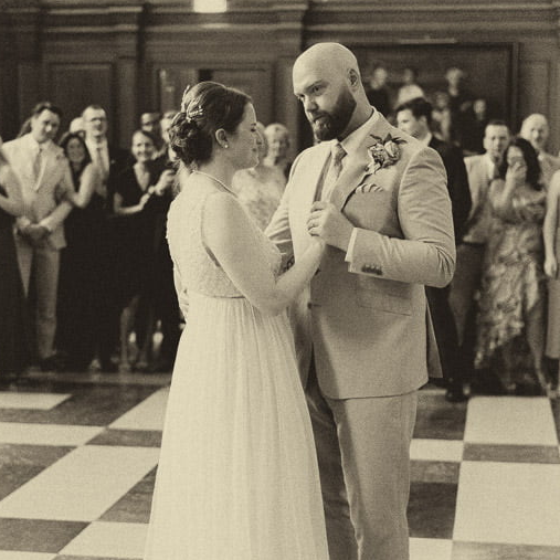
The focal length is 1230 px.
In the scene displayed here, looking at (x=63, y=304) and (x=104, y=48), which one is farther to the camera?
(x=104, y=48)

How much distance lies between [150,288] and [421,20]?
186 inches

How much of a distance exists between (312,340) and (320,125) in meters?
0.54

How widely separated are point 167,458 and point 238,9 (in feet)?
29.4

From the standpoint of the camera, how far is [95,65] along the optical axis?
465 inches

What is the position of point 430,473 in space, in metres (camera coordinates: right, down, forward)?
(0.64, 0.82, 5.21)

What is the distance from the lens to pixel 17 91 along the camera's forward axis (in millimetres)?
11831

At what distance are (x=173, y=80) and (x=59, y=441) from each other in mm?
6515

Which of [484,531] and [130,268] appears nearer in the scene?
[484,531]

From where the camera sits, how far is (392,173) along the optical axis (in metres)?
2.90

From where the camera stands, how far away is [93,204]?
7754mm

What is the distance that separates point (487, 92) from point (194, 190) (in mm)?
8759

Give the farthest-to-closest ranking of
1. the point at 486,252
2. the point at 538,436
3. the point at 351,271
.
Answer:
the point at 486,252
the point at 538,436
the point at 351,271

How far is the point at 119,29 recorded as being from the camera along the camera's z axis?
38.0 ft

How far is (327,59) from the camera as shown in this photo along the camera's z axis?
2.80 meters

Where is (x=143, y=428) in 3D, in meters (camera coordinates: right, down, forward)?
(-0.68, 0.74, 6.10)

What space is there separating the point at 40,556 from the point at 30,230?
3.78 meters

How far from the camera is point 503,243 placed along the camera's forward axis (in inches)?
278

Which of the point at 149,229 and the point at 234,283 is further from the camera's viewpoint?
the point at 149,229

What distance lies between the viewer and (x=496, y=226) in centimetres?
706

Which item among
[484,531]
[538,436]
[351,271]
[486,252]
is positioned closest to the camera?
[351,271]

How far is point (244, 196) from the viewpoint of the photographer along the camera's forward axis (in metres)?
6.96

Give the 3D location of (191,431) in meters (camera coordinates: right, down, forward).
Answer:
(-0.21, 0.36, 2.91)
